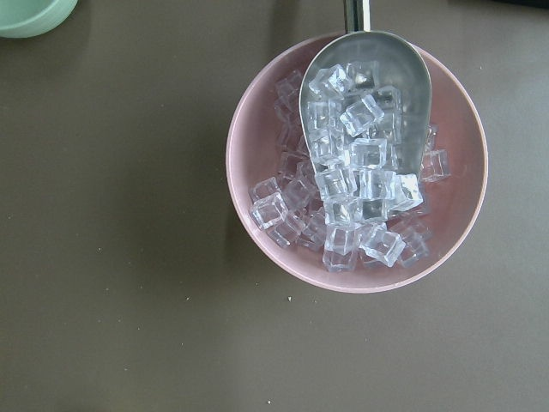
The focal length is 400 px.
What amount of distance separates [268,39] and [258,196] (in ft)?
0.57

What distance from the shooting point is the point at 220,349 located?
0.38m

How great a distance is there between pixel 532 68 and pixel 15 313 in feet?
1.87

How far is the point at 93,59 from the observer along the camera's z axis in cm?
39.4

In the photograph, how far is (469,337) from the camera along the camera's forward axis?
390mm

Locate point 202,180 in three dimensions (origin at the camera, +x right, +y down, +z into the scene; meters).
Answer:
(-0.072, -0.024, 0.390)

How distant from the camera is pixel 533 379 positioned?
38.9cm

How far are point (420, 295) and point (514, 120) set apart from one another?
8.00 inches

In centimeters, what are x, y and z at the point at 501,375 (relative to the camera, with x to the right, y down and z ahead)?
(22.2, 16.8, 38.8)

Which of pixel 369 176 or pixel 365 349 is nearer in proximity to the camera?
pixel 369 176

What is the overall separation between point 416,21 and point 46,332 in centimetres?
47.9

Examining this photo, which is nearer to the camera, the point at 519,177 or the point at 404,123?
the point at 404,123

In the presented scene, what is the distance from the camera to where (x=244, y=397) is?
1.244ft

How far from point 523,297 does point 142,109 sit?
0.42 m

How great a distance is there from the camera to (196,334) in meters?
0.38

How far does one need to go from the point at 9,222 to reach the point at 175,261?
0.540ft

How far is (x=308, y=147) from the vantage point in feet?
1.00

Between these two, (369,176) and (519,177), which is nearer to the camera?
(369,176)

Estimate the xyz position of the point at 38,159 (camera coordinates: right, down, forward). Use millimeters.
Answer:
(-232, -44, 386)

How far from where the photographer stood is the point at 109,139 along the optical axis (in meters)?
0.39

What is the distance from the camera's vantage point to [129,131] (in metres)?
0.39
